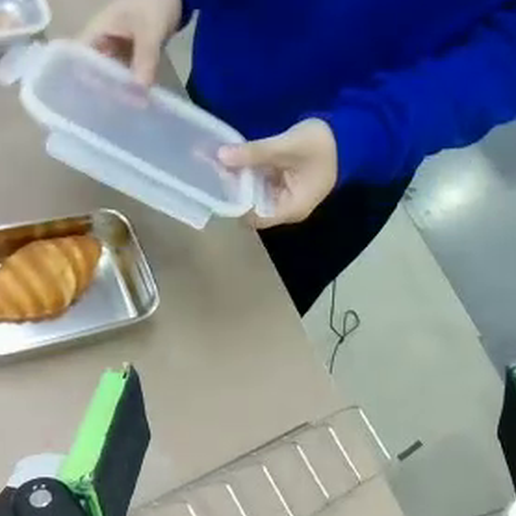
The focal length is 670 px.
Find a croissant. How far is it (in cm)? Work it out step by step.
Location: (38, 283)
Edges: (31, 244), (40, 320)
Span in the image = √((40 - 31)² + (320 - 244)²) = 77 px
Real span ≈ 7.4 cm
Depth = focal length · real span / span in the image = 670 · 7.4 / 77 = 64.4 cm
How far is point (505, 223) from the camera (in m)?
2.348
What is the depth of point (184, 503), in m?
0.569
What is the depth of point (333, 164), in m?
0.572
